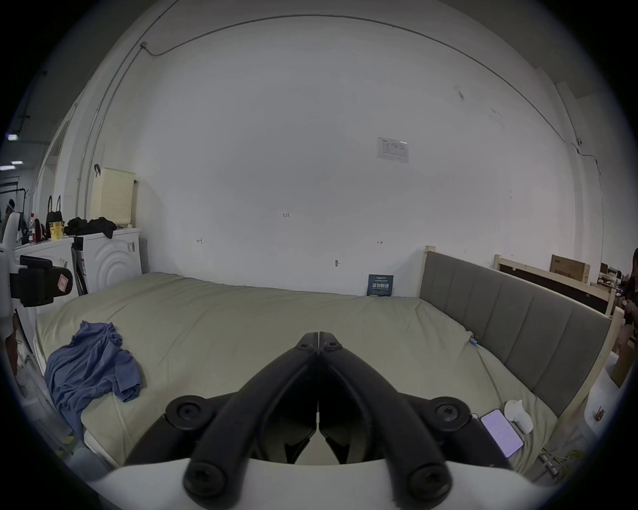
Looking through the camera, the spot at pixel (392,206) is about 114.0 cm away.
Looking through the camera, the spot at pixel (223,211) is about 115.5 cm away.
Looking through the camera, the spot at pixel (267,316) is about 77.6 cm away.
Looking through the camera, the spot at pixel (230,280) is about 122.6 cm away.
